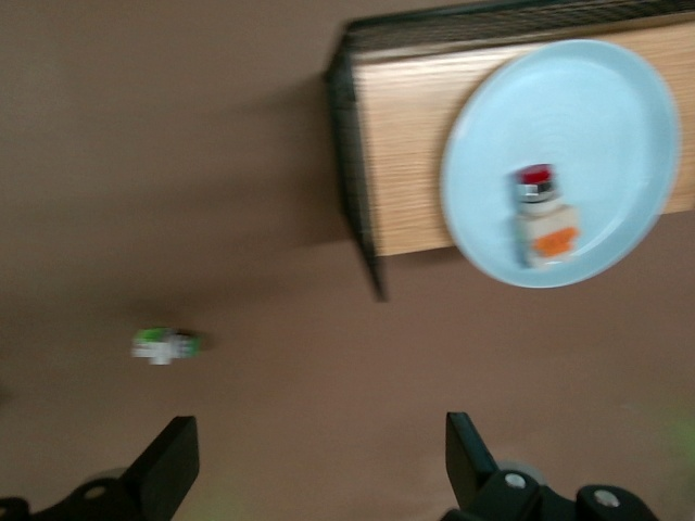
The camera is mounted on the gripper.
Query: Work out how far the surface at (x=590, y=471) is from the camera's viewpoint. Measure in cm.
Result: ~68.0 centimeters
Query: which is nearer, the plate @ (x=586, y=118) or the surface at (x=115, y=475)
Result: the plate @ (x=586, y=118)
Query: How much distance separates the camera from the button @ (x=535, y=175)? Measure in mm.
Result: ~327 millimeters
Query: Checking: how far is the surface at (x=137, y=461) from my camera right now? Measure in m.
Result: ~0.117 meters
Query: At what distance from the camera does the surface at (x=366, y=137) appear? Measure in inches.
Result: ~12.4 inches
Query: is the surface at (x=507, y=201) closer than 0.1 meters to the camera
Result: no
